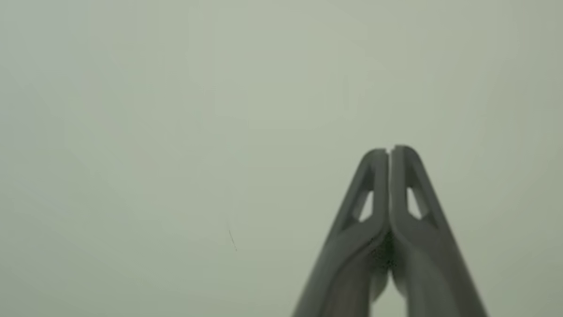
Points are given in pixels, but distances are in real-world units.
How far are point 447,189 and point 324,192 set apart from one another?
22.2 cm

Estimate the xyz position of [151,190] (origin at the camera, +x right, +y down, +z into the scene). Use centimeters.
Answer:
(-23.7, 6.0, 91.6)

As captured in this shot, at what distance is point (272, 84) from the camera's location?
0.765 m

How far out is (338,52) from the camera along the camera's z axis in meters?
0.713

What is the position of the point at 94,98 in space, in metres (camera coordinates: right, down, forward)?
(-0.303, -0.098, 0.843)

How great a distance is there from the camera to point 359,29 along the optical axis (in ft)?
2.252

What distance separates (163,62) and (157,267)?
0.450 meters

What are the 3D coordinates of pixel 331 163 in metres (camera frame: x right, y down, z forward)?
(0.088, 0.007, 0.817)

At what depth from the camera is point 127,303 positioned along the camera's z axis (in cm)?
109.2

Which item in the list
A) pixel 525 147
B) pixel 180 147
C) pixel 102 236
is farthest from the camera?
pixel 102 236

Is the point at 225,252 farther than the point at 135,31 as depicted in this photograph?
Yes

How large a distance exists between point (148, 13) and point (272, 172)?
12.49 inches

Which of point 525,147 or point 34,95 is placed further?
point 34,95

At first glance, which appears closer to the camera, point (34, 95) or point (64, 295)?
point (34, 95)

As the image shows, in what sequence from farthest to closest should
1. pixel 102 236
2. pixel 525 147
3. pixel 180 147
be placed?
pixel 102 236, pixel 180 147, pixel 525 147

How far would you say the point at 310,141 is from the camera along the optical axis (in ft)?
2.636

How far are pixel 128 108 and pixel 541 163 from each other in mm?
702

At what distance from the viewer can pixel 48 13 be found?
0.780m

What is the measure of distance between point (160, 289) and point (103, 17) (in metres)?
0.569

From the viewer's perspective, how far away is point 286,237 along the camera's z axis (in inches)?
36.10

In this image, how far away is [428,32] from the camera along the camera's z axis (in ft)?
2.180

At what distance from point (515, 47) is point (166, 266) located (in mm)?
790

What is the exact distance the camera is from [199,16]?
0.734 m
